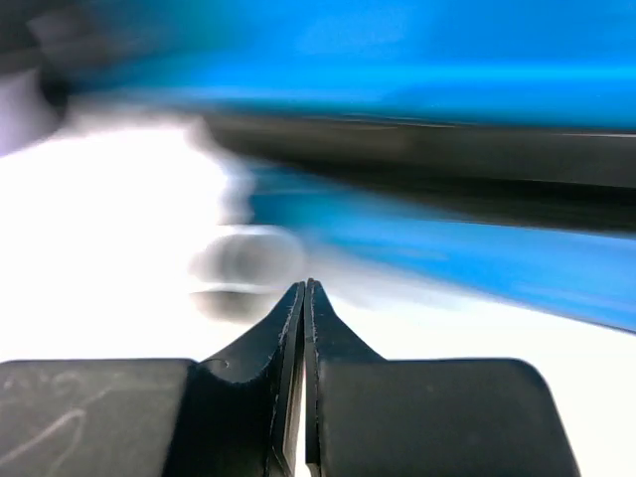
**Please determine how far apart the surface at x=31, y=354 and the surface at x=454, y=354 are.**
30.8 cm.

**Tell me how far into the scene the surface at x=150, y=269 sits, measured from the camera.**
31.3 cm.

**Between the surface at x=472, y=342 and the surface at x=31, y=354, which is at greater depth?**
The surface at x=31, y=354.

**Distance from camera: which is greater, the surface at x=516, y=312 or the surface at x=216, y=316?**
The surface at x=216, y=316.

**Figure out whether the surface at x=454, y=354 or the surface at x=27, y=182 is nearer the camera.**
The surface at x=454, y=354.

